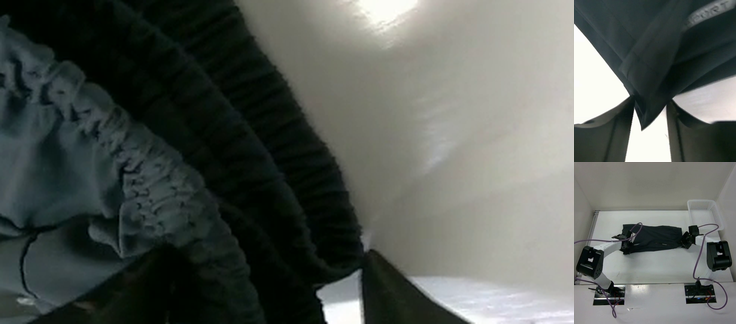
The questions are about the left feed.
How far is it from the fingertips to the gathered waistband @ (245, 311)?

It measures 18 millimetres.

